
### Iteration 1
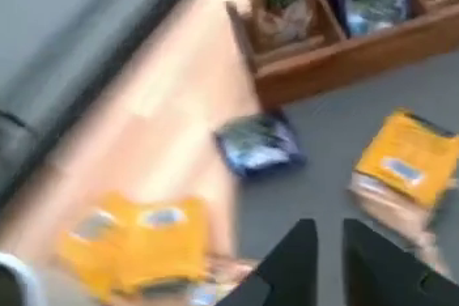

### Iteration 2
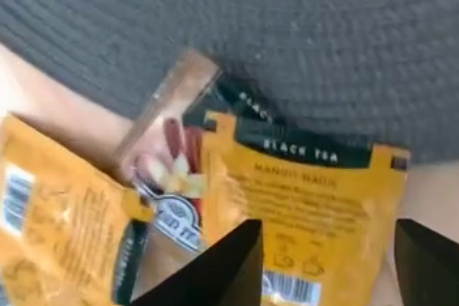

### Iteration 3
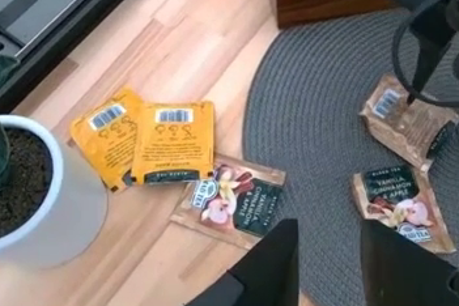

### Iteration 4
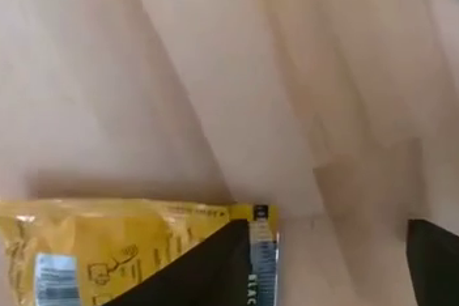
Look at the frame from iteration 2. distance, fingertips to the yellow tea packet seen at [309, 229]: 35 mm
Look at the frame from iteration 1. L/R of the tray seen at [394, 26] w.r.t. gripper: right
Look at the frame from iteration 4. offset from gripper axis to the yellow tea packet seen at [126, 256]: 53 mm left, 4 mm down
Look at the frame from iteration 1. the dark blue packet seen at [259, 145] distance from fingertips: 241 mm
